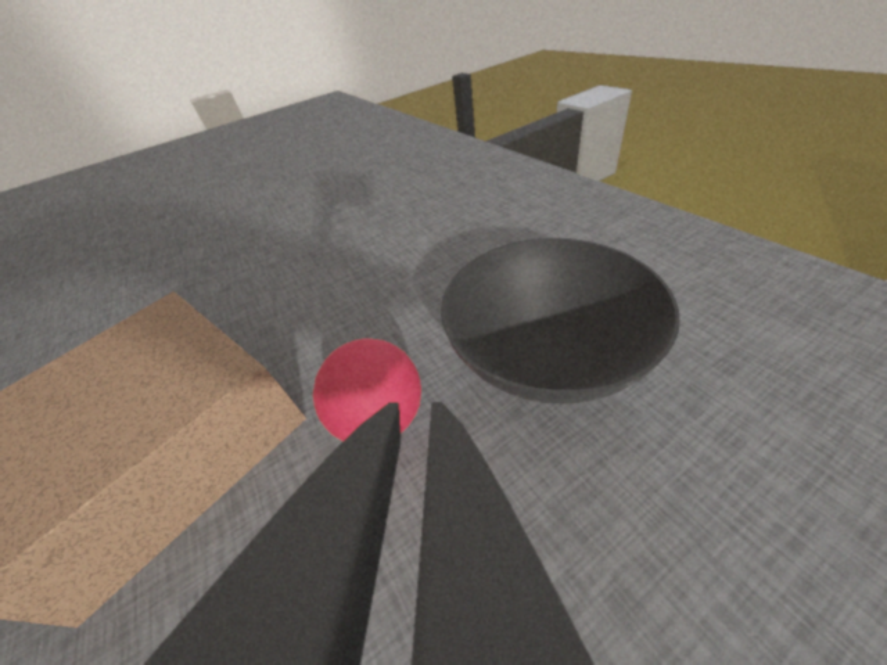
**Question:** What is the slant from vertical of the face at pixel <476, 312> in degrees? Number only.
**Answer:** 37

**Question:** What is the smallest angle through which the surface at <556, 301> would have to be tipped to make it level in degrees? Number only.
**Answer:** 46

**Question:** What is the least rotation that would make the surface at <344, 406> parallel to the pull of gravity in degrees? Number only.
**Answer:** 41

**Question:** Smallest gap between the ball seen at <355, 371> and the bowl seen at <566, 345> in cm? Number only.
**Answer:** 3

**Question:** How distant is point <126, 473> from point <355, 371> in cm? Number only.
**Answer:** 12

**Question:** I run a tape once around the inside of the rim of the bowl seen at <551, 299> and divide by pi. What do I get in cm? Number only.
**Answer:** 14

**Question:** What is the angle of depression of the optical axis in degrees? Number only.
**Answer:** 46

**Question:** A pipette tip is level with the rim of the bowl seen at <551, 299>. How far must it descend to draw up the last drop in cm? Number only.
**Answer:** 5

